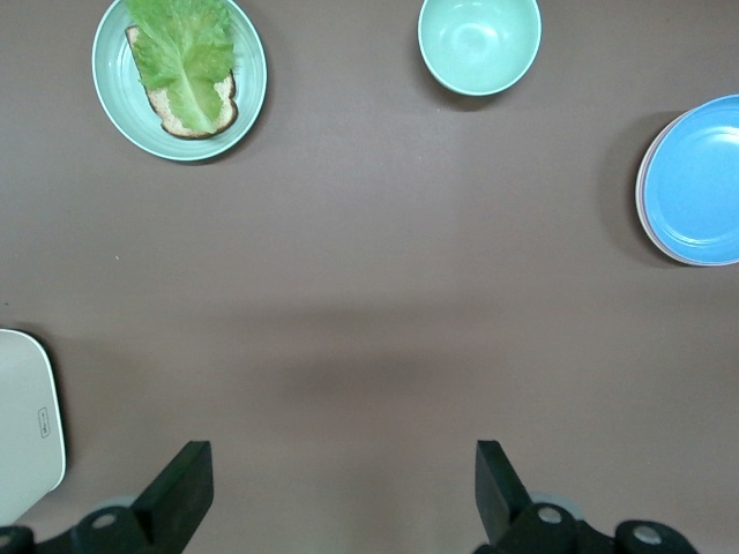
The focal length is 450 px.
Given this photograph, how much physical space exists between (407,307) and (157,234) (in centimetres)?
33.2

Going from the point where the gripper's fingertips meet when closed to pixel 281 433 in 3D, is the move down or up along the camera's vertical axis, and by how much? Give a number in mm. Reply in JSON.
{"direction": "down", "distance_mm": 145}

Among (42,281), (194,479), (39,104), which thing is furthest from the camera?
(42,281)

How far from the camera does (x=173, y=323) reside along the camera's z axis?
58.5 cm

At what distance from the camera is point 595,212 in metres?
0.57

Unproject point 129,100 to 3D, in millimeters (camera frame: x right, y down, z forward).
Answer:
(-292, -217, 532)

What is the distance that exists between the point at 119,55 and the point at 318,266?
341 mm

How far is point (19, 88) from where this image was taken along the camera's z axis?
536 millimetres

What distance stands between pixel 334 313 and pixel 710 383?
51.8cm

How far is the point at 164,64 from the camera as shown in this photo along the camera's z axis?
0.51 metres

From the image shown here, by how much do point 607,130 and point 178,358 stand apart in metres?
0.62

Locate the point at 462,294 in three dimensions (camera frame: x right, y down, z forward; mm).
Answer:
(116, 17, 580)

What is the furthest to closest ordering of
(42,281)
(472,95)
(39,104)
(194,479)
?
1. (42,281)
2. (39,104)
3. (472,95)
4. (194,479)

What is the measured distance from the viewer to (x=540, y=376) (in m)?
0.60

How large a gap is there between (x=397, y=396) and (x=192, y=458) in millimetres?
485

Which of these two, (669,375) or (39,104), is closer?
(39,104)

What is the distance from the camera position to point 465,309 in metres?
0.58

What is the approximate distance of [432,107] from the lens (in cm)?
54.5

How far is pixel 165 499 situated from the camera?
11.7cm

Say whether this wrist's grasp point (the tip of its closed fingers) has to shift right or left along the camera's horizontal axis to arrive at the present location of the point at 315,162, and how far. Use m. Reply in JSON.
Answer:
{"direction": "left", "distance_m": 0.061}

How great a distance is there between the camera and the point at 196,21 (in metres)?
0.50

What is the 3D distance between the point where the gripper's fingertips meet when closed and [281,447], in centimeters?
49.2

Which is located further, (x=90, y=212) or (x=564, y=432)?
(x=564, y=432)

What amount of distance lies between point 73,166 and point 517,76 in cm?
54.3

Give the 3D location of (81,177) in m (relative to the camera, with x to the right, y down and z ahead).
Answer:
(-0.365, -0.131, 0.554)

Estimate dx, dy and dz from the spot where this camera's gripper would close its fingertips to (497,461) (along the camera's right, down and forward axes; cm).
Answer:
(4.7, -0.9, -3.3)

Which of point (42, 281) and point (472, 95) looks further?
point (42, 281)
